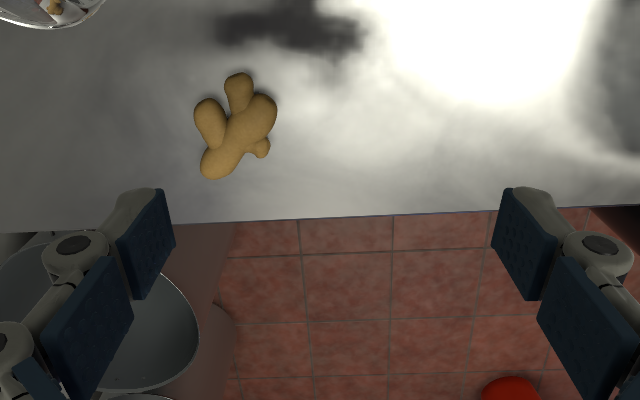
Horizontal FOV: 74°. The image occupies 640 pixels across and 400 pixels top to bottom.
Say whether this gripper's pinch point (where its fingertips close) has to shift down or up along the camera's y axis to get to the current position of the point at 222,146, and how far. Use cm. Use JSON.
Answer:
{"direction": "up", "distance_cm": 4.7}

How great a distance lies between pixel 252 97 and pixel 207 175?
78mm

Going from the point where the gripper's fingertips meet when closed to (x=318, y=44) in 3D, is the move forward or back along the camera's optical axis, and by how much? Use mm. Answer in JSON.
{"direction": "forward", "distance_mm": 180}

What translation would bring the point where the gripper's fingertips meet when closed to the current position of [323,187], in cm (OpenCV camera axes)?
(-0.1, -1.6, 24.0)

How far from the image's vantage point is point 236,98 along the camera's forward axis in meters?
0.316

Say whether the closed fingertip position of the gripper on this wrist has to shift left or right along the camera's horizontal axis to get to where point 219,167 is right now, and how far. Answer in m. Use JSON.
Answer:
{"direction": "left", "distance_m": 0.086}

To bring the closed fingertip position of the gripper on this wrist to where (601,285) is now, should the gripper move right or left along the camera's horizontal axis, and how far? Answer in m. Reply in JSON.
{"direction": "right", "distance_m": 0.058}

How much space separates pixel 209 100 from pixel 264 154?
5.9cm

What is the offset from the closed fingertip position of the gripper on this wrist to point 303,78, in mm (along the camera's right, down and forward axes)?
(-17, -100, 193)

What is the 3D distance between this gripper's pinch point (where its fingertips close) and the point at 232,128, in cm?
21.0

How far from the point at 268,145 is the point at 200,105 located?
6.0cm

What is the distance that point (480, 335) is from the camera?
61.97 inches

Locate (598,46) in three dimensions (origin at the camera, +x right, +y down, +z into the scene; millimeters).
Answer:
(209, -115, 319)

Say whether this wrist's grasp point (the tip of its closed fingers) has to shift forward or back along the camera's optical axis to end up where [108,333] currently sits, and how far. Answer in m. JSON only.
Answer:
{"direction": "back", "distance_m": 0.037}

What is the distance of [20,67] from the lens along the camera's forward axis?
13.05 inches

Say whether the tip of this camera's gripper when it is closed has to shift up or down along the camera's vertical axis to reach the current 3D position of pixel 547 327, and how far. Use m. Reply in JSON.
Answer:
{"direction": "down", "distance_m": 0.027}

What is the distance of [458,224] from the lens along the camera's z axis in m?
1.339

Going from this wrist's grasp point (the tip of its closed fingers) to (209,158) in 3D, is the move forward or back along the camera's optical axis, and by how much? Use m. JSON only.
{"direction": "forward", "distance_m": 0.205}

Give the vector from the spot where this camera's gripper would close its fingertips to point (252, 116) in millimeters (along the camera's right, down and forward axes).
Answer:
(-55, -68, 180)

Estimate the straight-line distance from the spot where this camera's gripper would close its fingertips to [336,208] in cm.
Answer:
25.0
